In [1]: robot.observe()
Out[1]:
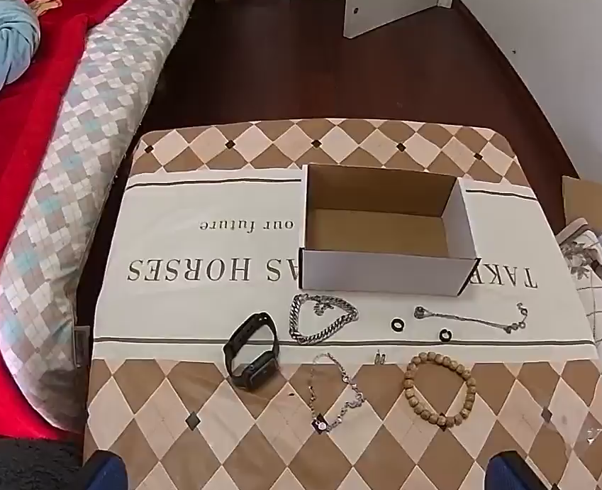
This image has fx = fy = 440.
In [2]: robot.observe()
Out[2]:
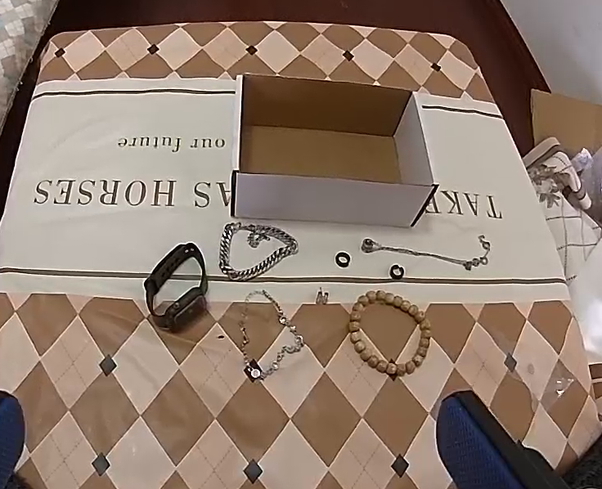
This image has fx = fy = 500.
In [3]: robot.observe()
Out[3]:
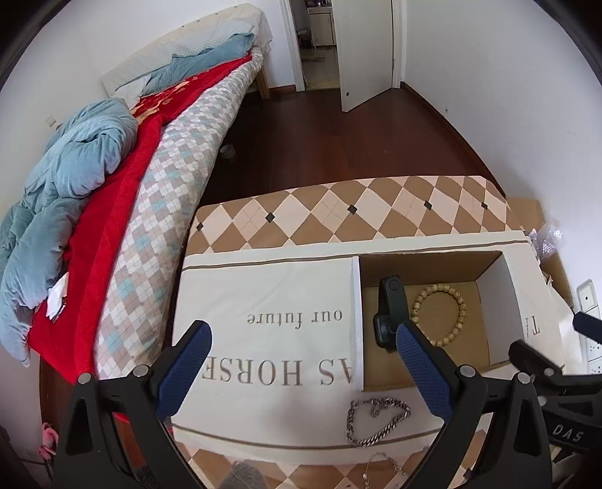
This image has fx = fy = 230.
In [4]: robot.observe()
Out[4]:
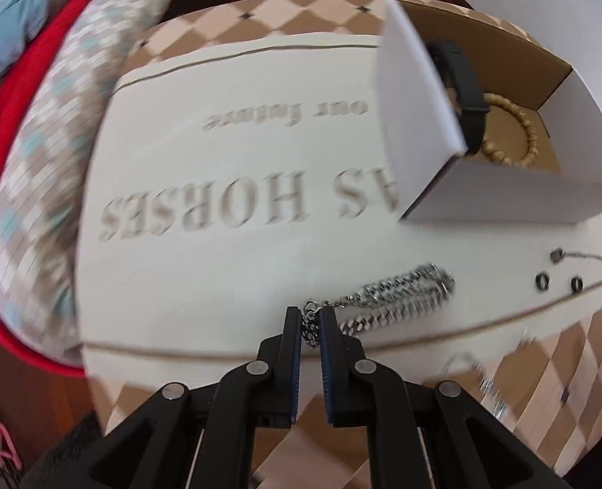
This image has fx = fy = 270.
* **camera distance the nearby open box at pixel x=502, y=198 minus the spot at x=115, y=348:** -1.1 in
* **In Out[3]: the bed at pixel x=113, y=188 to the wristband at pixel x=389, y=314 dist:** 23.4 in
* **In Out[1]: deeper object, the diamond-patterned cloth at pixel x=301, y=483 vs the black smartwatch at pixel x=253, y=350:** the black smartwatch
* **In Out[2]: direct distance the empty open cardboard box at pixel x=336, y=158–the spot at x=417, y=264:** 5.4 in
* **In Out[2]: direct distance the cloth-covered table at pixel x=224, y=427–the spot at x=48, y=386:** 5.9 in
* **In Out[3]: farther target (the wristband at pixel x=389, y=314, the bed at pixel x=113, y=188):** the bed
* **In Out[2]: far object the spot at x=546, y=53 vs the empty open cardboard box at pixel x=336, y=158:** the spot at x=546, y=53
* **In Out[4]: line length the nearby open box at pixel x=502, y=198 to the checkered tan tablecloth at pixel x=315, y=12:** 9.5 in
